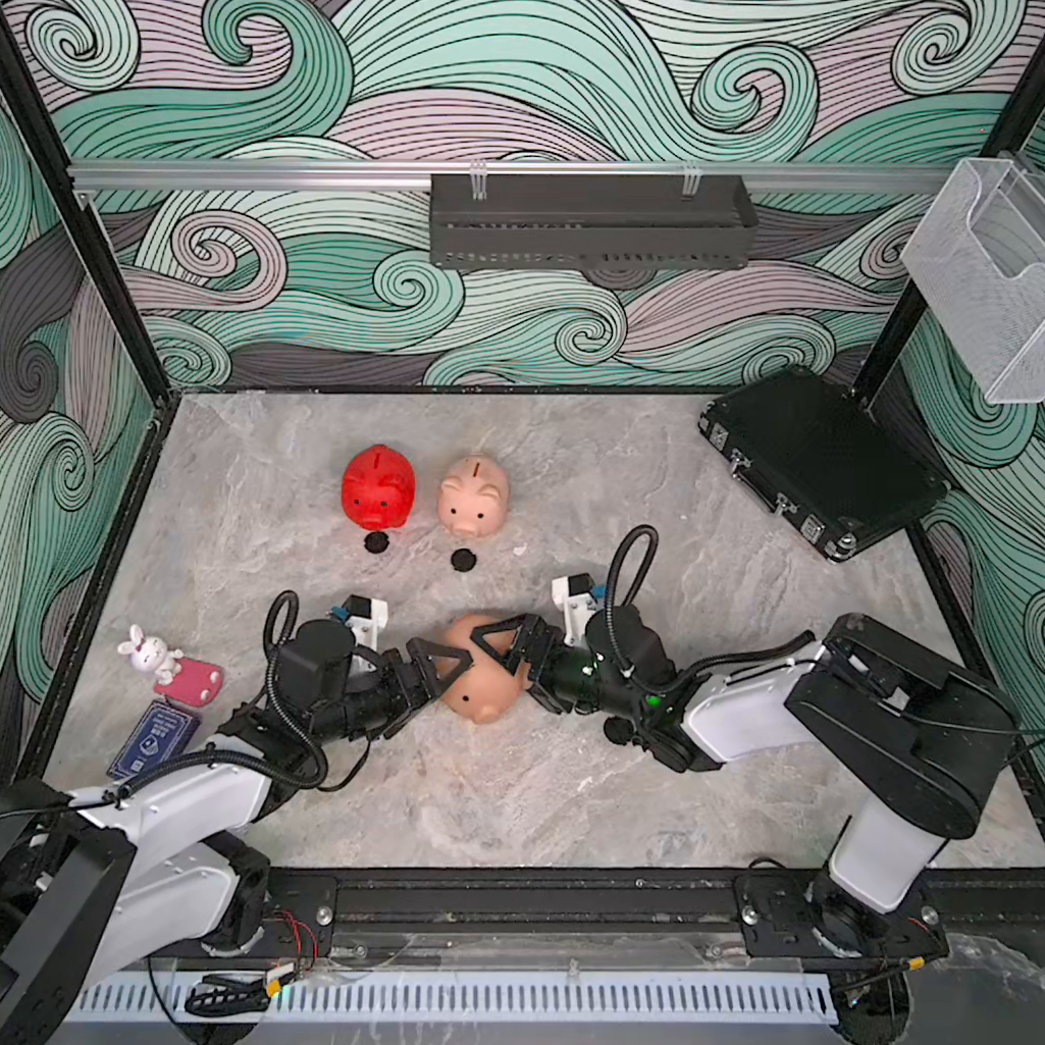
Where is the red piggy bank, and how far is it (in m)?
(378, 486), 0.994 m
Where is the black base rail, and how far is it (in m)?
(687, 915), 0.760 m
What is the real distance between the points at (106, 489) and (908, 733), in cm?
105.9
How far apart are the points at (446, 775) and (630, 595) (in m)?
0.293
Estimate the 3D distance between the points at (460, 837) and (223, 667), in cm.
35.4
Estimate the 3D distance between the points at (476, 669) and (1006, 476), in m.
0.729
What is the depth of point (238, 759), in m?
0.587
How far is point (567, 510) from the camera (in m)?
1.087
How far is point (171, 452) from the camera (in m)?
1.151
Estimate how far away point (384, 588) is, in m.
1.005
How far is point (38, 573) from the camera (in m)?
0.947
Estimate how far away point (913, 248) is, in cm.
99.3
